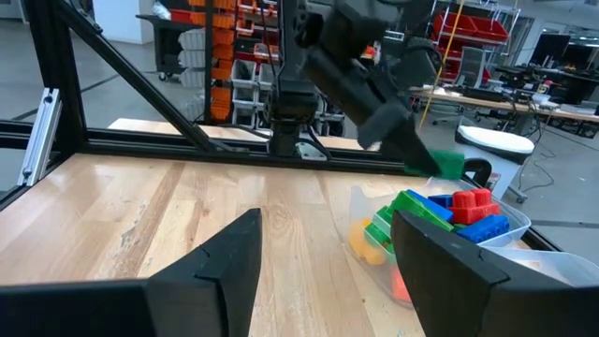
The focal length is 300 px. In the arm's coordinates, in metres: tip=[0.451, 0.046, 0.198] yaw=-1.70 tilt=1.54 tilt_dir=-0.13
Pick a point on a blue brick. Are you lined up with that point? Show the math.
Blue brick: at (444, 213)
Spot straight below the gripper: below the picture
Gap right in the picture: about 0.169 m
Gap up in the picture: about 0.217 m
Picture right, in the arm's axes = (cos(yaw), sin(yaw)) = (cos(-1.70), sin(-1.70)) = (-0.129, -0.992)
Picture up, in the arm's axes = (-sin(yaw), cos(yaw)) = (0.992, -0.129)
Move = gap right * picture right + gap up * picture up = 0.169 * (-0.129, -0.992) + 0.217 * (0.992, -0.129) = (0.193, -0.196) m
New position = tip + move = (0.451, 0.046) + (0.193, -0.196) = (0.644, -0.150) m
Length of the move = sqrt(0.193^2 + (-0.196)^2) = 0.275 m
Lined up (within 0.02 m)? 0.275 >= 0.02, so no
